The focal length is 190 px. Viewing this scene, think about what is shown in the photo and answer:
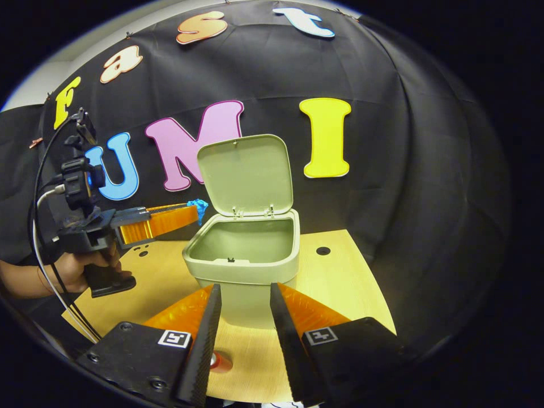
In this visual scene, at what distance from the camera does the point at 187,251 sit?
284mm

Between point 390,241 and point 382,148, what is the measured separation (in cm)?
42.4

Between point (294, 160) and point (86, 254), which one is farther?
point (294, 160)

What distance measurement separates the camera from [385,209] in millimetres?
656

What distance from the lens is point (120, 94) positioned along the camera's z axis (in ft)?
1.24

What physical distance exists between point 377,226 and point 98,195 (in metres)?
1.29

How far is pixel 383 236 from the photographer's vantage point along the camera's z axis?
708 mm

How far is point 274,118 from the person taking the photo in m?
0.49

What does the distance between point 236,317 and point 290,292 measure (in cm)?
29.2

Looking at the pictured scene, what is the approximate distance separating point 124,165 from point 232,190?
513 mm

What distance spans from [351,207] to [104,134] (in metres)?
1.03

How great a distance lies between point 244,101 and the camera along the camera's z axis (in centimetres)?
45.6

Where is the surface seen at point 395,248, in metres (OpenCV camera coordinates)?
(0.517, 0.194, 0.613)

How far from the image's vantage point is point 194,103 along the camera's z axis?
449 millimetres

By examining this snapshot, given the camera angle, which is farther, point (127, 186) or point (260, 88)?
point (127, 186)

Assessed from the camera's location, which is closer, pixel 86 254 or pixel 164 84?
pixel 86 254

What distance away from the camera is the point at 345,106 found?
450 millimetres

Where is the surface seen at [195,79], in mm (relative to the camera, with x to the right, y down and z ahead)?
(-210, -442, 404)

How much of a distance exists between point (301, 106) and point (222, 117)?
0.766ft

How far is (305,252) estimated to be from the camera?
65.8 cm

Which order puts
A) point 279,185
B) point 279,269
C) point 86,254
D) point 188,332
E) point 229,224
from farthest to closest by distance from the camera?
point 229,224
point 279,185
point 279,269
point 86,254
point 188,332

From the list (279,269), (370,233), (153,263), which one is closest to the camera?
(279,269)

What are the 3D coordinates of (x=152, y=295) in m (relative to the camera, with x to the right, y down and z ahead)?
(-0.383, 0.349, 0.447)
